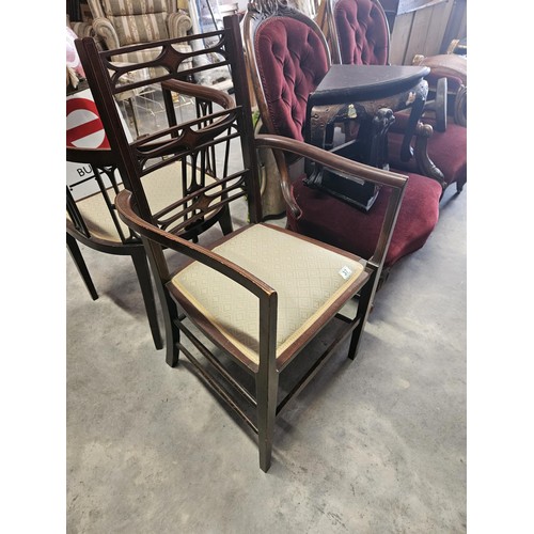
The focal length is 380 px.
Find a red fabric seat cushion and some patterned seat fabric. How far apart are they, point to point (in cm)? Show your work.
Red fabric seat cushion: pixel (368, 224), depth ~ 134.8 cm
Patterned seat fabric: pixel (279, 276), depth ~ 107.0 cm
Difference across the image ~ 36.7 cm
Depth difference = 134.8 - 107.0 = 27.8 cm
Total distance = sqrt(difference across the image**2 + depth difference**2) = sqrt(36.7**2 + 27.8**2) = 46.0 cm
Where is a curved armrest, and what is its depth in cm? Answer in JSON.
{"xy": [188, 247], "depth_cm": 83.9}
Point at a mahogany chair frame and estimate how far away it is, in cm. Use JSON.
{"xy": [120, 232], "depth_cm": 120.0}
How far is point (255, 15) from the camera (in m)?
1.41
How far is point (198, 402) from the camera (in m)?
1.29
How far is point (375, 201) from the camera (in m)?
1.43
